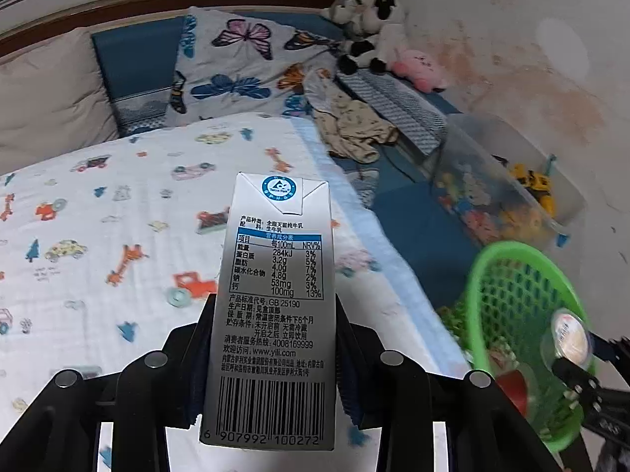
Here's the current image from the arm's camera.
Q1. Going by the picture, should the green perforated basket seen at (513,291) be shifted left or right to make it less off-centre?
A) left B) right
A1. A

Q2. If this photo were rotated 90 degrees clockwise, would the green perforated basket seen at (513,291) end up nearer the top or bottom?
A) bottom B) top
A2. A

